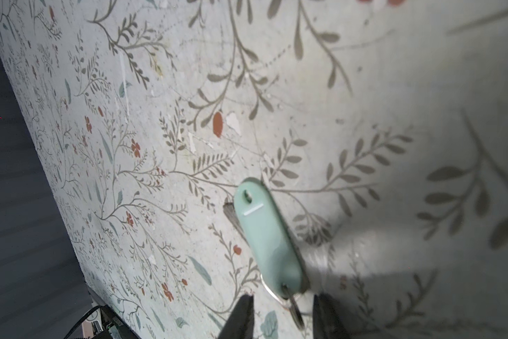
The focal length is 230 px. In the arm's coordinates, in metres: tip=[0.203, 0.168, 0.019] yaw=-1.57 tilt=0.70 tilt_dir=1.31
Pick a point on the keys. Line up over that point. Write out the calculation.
Keys: pixel (269, 237)
Where the gripper would land: (291, 297)
Error right in the image ≈ -0.012 m
Error up in the image ≈ 0.023 m
Image right, in the arm's axes = (cos(yaw), sin(yaw)) = (cos(-1.57), sin(-1.57)) = (0.001, -1.000)
Image up, in the arm's axes = (-sin(yaw), cos(yaw)) = (1.000, 0.001)
Move = error right × image right + error up × image up = -0.012 × (0.001, -1.000) + 0.023 × (1.000, 0.001) = (0.023, 0.012) m
New position = tip + move = (0.203, 0.168) + (0.023, 0.012) = (0.226, 0.180) m
Distance to move = √(0.023² + 0.012²) = 0.026 m
Lined up already (within 0.02 m)? 0.026 ≥ 0.02, so no
